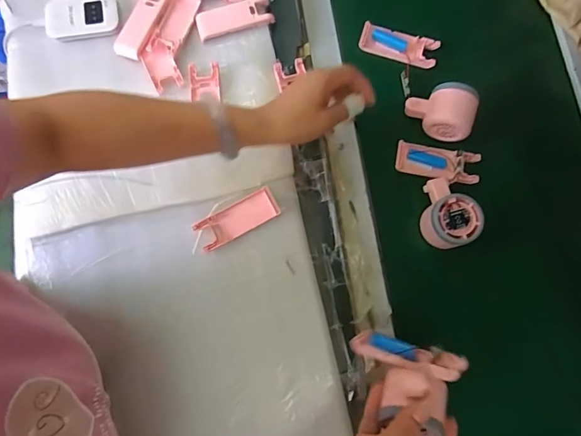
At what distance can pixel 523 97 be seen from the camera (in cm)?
65.4

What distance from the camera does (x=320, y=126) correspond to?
0.405m

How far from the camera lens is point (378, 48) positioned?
1.808ft

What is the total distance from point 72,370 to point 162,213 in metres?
0.241

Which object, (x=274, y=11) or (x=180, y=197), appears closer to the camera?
(x=180, y=197)

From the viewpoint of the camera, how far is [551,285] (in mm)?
677

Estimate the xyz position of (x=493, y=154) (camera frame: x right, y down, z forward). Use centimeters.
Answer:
(35.8, -11.2, 71.0)

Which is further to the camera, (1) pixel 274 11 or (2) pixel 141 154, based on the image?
(1) pixel 274 11

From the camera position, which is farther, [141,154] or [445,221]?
[445,221]

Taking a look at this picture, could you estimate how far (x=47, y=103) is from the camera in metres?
0.347

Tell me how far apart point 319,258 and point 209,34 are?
0.335 m

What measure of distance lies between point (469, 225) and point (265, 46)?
348 millimetres

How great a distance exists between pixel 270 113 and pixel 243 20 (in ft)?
0.722

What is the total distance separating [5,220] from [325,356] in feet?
1.492

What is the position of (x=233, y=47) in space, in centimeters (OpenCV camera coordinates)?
(-7.7, -23.0, 54.4)

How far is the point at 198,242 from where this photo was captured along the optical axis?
491 mm

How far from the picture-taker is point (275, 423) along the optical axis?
452 millimetres

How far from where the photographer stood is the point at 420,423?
1.133 ft

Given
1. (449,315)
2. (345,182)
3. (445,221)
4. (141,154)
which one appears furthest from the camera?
(449,315)

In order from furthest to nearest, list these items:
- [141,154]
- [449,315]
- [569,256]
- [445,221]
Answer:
1. [449,315]
2. [569,256]
3. [445,221]
4. [141,154]

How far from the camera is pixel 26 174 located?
35.4cm

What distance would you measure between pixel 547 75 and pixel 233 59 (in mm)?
482

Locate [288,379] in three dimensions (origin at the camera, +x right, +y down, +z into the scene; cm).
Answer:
(-0.2, 18.8, 46.9)
